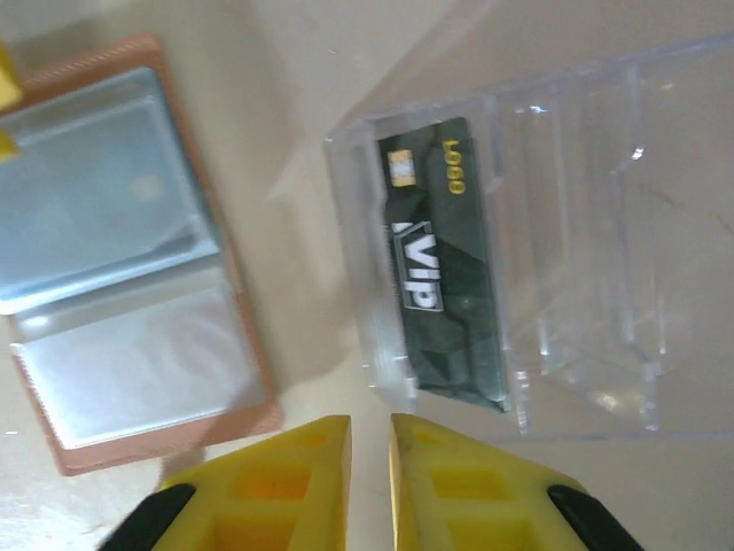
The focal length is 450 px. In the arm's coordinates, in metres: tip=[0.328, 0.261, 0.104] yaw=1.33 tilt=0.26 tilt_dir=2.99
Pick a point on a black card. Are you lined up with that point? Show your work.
Black card: pixel (442, 264)
Spot straight below the gripper: (376, 313)
Error right in the image ≈ 0.021 m
Error up in the image ≈ 0.026 m
Image right, in the arm's axes = (cos(yaw), sin(yaw)) = (cos(1.33), sin(1.33)) = (0.238, 0.971)
Image up, in the arm's axes = (-sin(yaw), cos(yaw)) = (-0.971, 0.238)
Move = error right × image right + error up × image up = 0.021 × (0.238, 0.971) + 0.026 × (-0.971, 0.238) = (-0.020, 0.027) m
Target = tip + move = (0.328, 0.261) + (-0.020, 0.027) = (0.308, 0.288) m
Distance to move = √((-0.020)² + 0.027²) = 0.034 m
Lined up (within 0.02 m)? 0.034 ≥ 0.02, so no
